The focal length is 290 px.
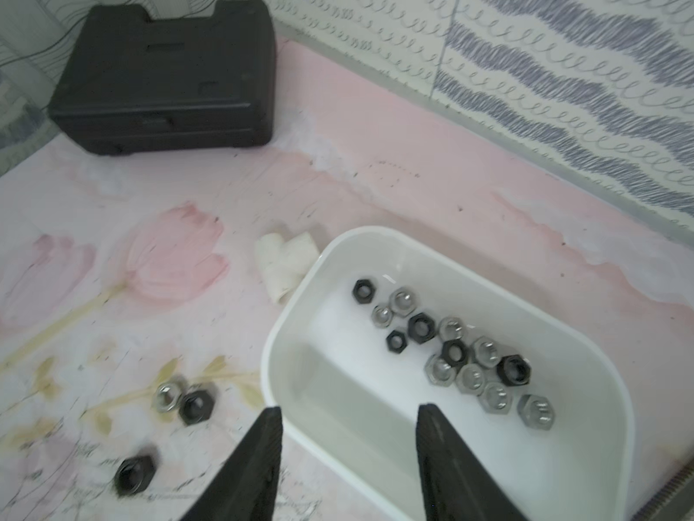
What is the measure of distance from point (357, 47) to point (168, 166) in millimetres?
324

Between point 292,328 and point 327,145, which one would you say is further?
point 327,145

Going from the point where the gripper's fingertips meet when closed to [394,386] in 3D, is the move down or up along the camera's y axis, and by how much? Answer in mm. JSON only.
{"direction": "down", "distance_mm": 58}

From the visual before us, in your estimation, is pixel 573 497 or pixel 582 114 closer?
pixel 573 497

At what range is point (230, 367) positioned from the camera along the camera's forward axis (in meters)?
0.274

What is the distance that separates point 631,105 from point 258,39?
1.454ft

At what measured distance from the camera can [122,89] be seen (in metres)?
0.332

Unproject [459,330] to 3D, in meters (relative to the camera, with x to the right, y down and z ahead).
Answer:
(0.108, 0.062, 0.283)

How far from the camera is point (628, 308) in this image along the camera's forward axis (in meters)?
0.306

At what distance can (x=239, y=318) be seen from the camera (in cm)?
29.2

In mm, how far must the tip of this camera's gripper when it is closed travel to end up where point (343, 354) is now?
187

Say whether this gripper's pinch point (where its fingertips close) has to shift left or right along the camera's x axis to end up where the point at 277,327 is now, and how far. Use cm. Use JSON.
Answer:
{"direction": "left", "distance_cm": 5.5}

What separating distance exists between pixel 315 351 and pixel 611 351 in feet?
0.959

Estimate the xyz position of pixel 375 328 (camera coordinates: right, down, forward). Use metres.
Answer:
(0.028, 0.063, 0.290)

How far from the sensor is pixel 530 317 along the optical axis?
10.03 inches

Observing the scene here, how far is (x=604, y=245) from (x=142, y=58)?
58.5 cm

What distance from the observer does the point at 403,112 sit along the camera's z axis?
0.413 meters

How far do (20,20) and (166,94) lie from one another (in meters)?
0.183

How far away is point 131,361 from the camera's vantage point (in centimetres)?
27.6

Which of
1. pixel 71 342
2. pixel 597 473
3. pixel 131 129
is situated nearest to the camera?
pixel 597 473

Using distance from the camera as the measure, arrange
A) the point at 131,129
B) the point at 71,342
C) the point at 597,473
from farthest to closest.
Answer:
the point at 131,129 → the point at 71,342 → the point at 597,473

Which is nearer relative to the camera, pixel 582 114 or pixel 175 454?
pixel 175 454

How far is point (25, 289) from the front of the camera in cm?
30.0

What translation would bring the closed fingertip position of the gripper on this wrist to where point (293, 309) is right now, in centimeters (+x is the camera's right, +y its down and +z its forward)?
(-4.5, -1.1, 15.0)

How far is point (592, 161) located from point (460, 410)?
339 millimetres

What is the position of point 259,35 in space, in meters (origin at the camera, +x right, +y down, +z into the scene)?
(-0.117, -0.278, 0.382)

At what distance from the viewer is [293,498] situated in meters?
0.238
